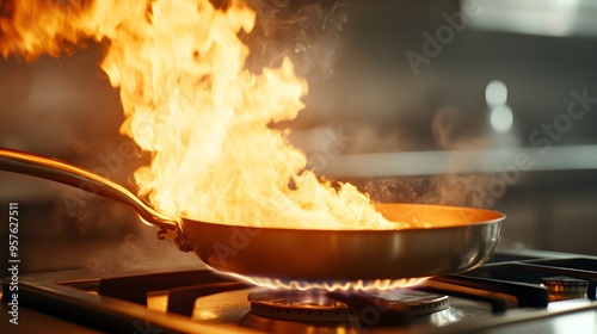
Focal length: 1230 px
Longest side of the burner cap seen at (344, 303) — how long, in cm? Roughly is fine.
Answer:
16
